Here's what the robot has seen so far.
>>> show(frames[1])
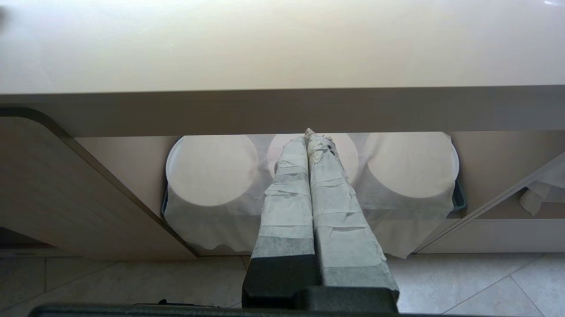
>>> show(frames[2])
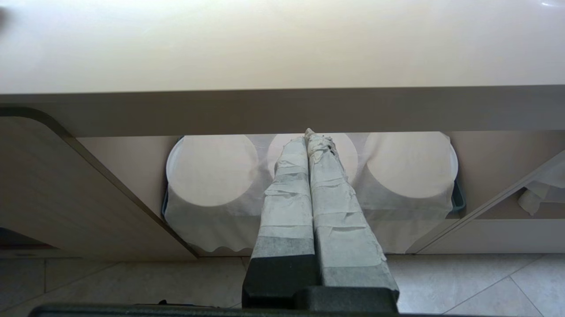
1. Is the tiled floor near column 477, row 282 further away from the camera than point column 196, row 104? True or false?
true
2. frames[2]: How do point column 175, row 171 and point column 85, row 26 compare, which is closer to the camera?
point column 85, row 26
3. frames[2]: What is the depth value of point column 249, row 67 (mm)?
346 millimeters
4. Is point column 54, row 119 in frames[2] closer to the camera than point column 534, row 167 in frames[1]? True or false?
true
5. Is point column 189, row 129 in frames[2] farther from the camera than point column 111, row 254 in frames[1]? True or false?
false
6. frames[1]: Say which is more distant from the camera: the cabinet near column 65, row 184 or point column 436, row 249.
point column 436, row 249
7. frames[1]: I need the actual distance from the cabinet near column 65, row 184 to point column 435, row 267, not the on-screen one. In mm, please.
1185 millimeters
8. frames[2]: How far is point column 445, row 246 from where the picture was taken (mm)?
975 millimeters
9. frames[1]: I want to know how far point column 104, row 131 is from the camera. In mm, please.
410 millimeters
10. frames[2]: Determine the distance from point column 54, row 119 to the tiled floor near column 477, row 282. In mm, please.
1349 millimeters
